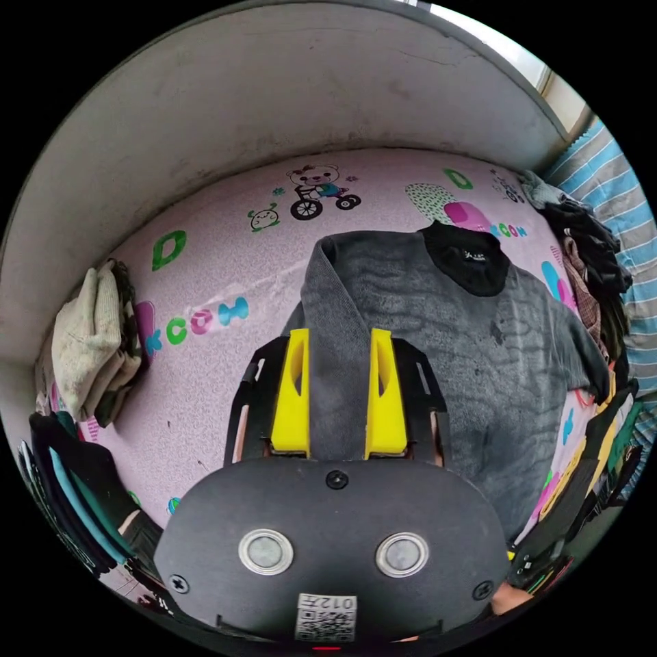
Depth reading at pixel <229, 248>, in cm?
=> approx. 25.6 cm
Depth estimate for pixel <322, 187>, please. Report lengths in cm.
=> approx. 28.6 cm
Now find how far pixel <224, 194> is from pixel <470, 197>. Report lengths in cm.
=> approx. 52.9 cm
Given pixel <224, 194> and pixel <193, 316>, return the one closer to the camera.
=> pixel <193, 316>
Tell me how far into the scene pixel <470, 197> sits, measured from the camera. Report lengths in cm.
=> approx. 30.3 cm
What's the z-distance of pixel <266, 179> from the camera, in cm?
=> approx. 29.0 cm
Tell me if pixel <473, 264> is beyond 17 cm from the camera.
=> yes
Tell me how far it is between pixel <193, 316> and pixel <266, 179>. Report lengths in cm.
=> approx. 28.8 cm
